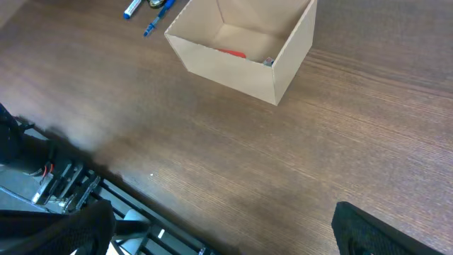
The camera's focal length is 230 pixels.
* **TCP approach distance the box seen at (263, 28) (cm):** 40
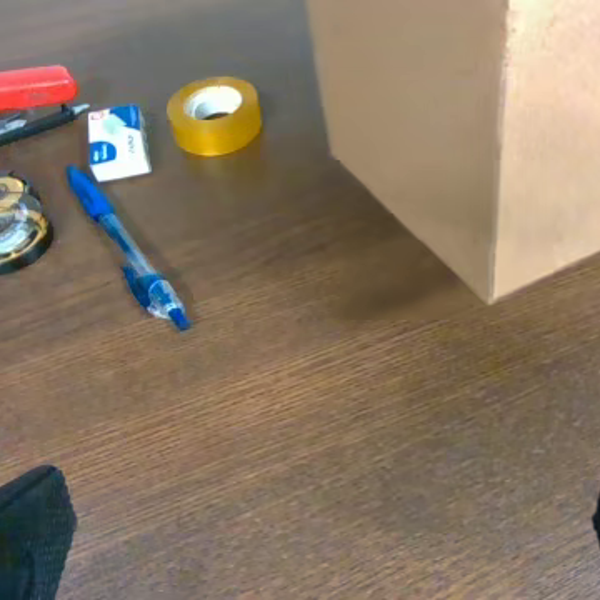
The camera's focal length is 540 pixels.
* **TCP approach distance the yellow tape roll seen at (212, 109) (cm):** 28
